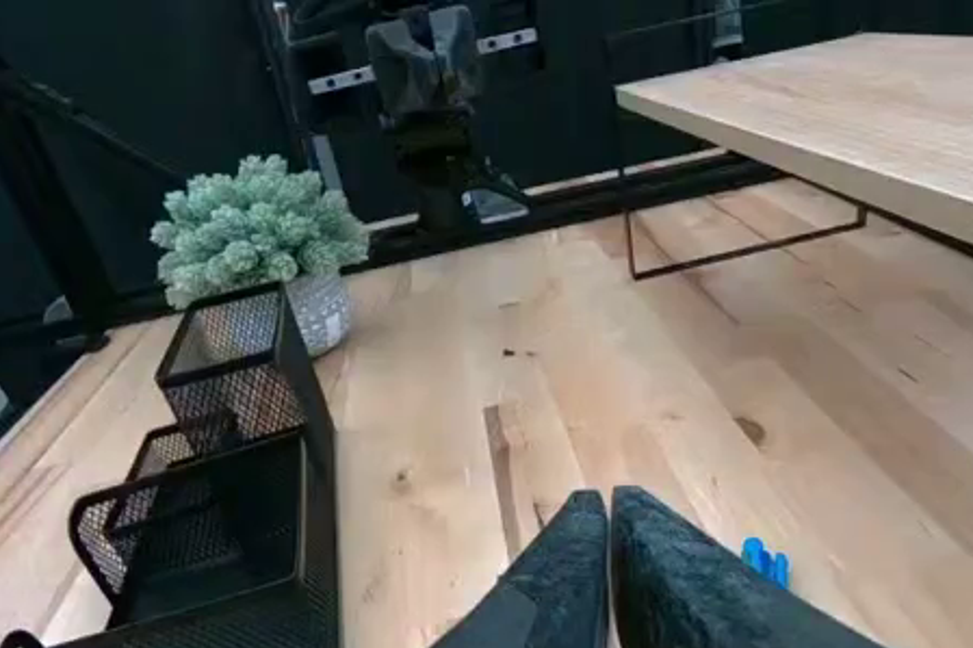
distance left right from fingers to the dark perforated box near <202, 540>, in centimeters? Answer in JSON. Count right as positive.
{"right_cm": -17.8}
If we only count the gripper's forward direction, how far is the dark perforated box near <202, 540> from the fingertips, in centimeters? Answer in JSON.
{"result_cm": 20.5}
